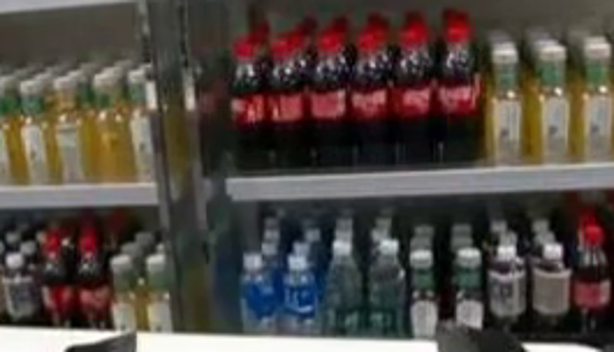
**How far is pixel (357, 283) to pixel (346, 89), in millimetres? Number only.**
337

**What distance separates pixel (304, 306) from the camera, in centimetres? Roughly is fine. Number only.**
135

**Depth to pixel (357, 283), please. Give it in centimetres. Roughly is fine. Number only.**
134

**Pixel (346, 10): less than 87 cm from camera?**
No.

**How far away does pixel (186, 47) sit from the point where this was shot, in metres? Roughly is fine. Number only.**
1.21

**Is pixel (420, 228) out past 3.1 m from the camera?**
No.

